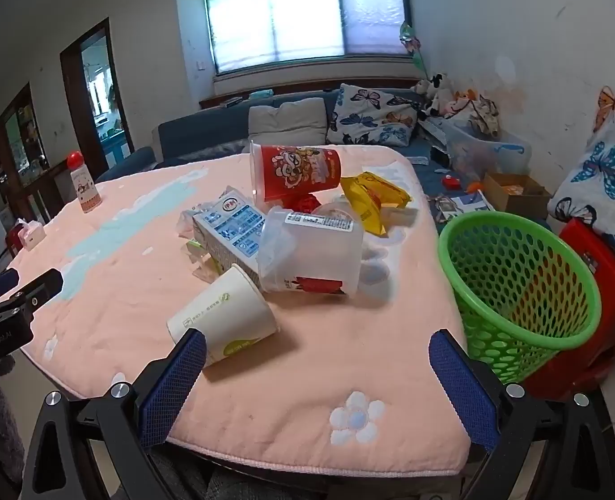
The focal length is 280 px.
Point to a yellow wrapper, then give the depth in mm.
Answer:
[374, 197], 358 mm

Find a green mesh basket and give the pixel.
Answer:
(522, 292)

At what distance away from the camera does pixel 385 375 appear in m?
0.207

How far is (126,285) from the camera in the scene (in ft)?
1.120

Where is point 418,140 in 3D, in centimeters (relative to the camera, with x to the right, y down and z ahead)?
(78.1, -78.0, 173.0)

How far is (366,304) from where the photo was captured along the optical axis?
27.2cm

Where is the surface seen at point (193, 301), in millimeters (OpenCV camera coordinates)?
(-101, 45, 228)

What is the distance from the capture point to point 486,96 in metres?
1.135

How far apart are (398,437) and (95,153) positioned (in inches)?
145.52

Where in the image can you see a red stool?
(601,279)

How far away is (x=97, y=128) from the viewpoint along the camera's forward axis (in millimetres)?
2938

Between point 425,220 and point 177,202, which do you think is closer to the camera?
point 425,220

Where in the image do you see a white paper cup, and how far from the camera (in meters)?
(225, 314), 0.213 meters

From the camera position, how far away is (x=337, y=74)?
225.2 cm

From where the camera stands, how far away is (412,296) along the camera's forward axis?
27.2 cm

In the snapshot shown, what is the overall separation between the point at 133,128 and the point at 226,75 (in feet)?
3.578

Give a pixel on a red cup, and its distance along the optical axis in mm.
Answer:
(297,171), 334 mm

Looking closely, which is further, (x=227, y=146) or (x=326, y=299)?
(x=227, y=146)

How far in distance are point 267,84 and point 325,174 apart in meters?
2.584

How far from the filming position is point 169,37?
63.59 inches

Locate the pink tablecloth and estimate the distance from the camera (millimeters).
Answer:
[297, 367], 224 millimeters

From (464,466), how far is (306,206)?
1.089ft

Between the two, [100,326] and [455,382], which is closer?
[455,382]
